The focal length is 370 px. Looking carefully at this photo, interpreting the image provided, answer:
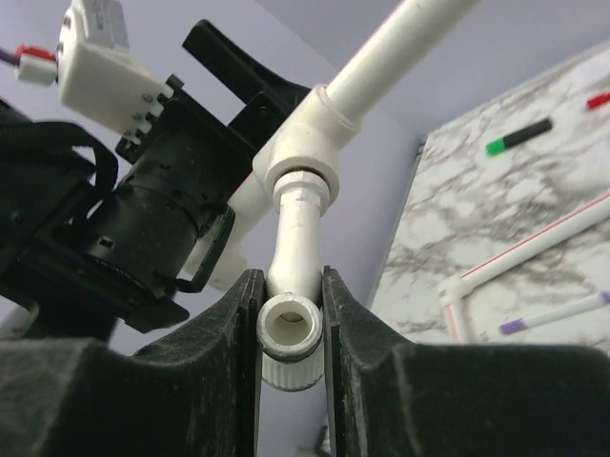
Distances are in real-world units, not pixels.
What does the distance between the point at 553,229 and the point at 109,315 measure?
487 mm

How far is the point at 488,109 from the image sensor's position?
2.441 feet

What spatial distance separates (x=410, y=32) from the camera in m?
0.15

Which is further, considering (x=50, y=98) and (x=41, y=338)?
(x=50, y=98)

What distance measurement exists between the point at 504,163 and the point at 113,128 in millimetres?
603

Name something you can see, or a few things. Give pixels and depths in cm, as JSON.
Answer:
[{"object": "short white pipe stub", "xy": [289, 347], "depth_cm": 11.2}, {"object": "white socket", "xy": [305, 143], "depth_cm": 17.5}, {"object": "purple-capped pen", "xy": [553, 312], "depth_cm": 42.1}]

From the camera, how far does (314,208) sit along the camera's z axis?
0.16 m

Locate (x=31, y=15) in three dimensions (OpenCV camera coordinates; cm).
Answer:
(-40.9, -31.9, 54.7)

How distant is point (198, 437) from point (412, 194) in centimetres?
78.1

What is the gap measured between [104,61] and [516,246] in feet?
1.60

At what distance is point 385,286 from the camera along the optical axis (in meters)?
0.71

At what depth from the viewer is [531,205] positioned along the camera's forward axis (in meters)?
0.54

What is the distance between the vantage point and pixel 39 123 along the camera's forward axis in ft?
0.56

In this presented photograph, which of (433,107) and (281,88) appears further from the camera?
(433,107)

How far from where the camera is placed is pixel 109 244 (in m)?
0.18

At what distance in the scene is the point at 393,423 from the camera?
3.7 centimetres

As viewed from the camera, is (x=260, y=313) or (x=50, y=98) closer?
(x=260, y=313)

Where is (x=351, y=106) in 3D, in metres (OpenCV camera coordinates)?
(0.020, -0.057, 0.171)
